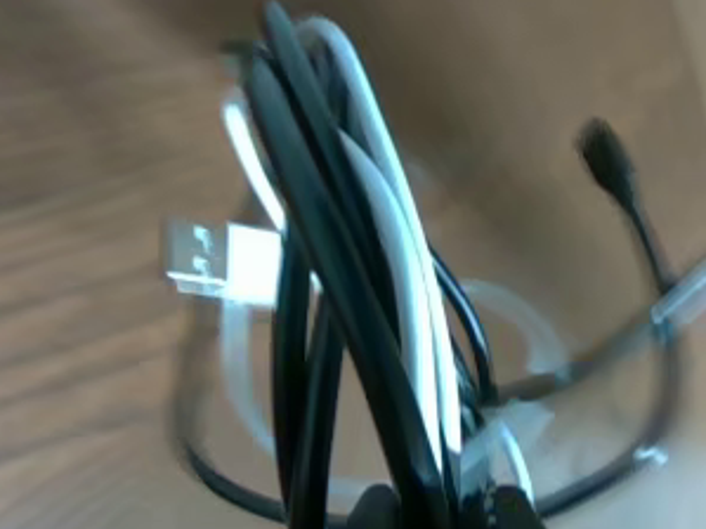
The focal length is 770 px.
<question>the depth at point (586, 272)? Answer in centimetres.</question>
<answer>57.1 centimetres.</answer>
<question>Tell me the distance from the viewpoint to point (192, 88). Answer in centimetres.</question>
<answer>34.1 centimetres.</answer>
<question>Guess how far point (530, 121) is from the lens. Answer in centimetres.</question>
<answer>54.4 centimetres.</answer>
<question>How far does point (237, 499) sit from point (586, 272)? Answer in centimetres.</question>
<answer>34.4 centimetres.</answer>
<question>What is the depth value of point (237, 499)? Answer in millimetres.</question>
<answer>328 millimetres.</answer>
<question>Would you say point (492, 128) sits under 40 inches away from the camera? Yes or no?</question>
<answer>Yes.</answer>
